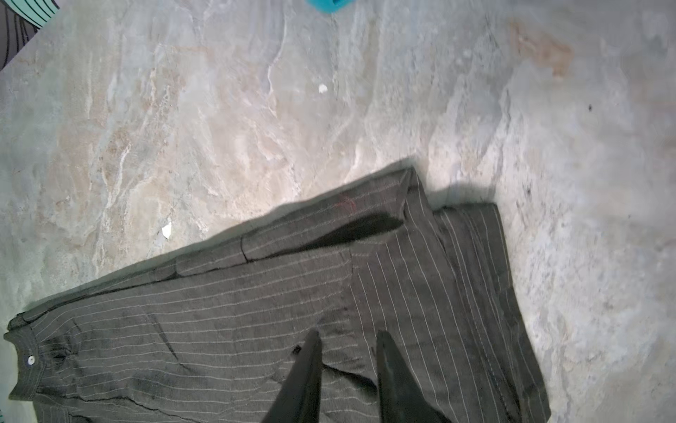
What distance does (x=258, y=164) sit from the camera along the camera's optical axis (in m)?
0.248

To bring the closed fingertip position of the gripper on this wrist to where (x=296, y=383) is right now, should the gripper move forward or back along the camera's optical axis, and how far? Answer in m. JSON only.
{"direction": "back", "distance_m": 0.027}

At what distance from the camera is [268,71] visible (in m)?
0.235

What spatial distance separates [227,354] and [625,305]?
357 millimetres

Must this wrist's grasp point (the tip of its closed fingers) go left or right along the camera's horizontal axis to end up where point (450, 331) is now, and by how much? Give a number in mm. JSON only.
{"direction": "right", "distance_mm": 88}

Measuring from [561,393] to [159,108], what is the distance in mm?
473

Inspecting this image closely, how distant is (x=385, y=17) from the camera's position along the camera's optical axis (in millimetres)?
201

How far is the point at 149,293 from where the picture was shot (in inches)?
11.12

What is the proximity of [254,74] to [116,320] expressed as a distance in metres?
0.348

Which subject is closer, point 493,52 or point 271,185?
point 493,52

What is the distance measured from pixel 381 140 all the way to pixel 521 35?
0.122 meters

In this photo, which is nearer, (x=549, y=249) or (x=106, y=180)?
(x=549, y=249)

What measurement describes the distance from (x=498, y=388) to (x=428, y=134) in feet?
0.652

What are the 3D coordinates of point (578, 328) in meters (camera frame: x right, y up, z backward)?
(0.178, -0.086, -0.181)

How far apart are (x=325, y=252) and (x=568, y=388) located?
0.716 ft

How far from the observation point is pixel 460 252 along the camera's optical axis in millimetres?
187

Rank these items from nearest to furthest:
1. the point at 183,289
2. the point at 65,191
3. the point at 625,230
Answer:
the point at 625,230 < the point at 183,289 < the point at 65,191

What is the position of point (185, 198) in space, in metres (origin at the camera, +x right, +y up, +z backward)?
(-0.189, 0.011, -0.279)

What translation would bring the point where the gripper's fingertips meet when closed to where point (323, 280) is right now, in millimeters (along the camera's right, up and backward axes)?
(-19, -14, -131)

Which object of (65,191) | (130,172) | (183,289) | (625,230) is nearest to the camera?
(625,230)

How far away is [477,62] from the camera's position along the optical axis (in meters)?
0.185

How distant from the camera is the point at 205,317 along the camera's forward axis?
0.259 m

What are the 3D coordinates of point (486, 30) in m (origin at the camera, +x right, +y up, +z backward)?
(0.107, 0.128, -0.181)

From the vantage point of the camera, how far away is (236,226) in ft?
0.864

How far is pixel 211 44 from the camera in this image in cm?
25.2

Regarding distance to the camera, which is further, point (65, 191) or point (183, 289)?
point (65, 191)

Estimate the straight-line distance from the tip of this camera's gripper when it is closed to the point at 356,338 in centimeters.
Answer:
15.6
